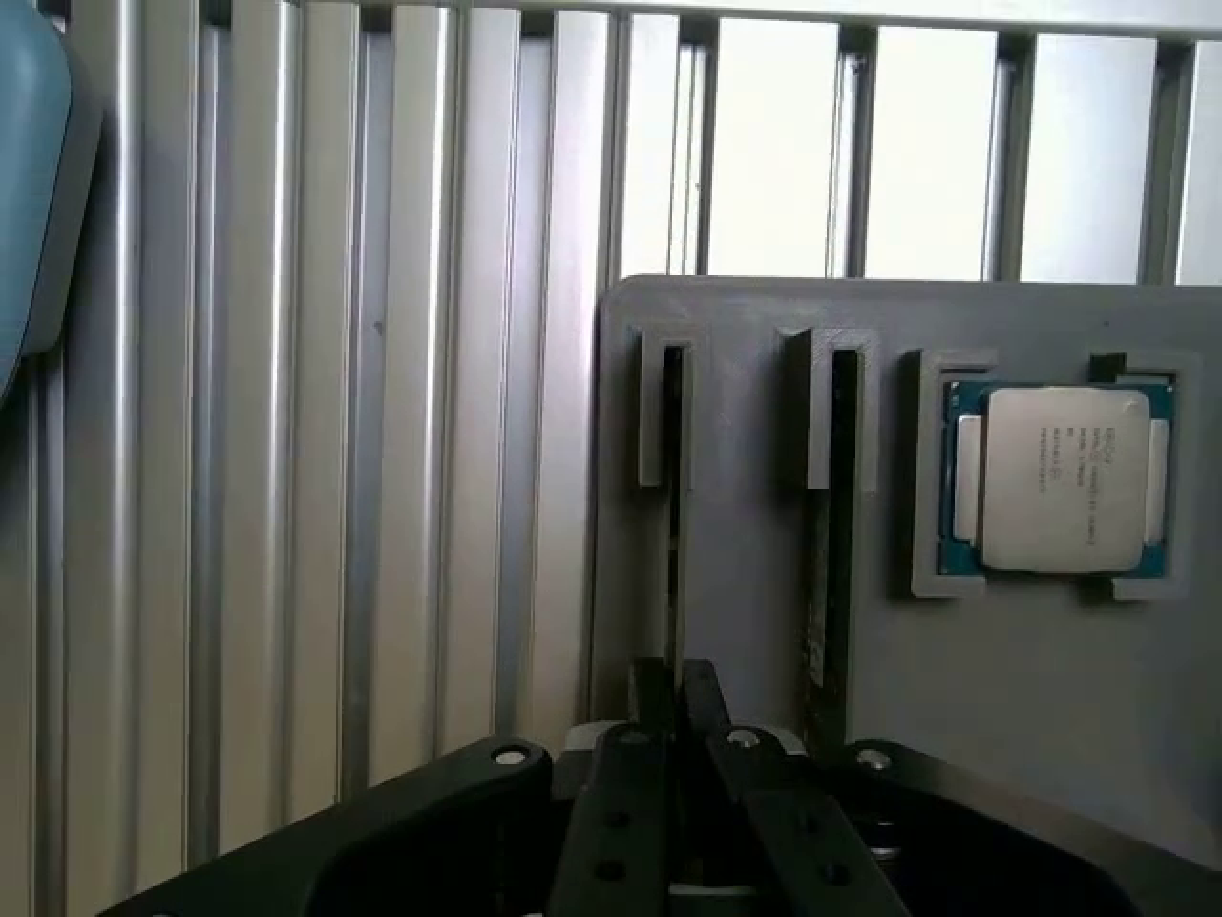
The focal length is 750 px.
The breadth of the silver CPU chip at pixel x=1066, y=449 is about 0.037 m.
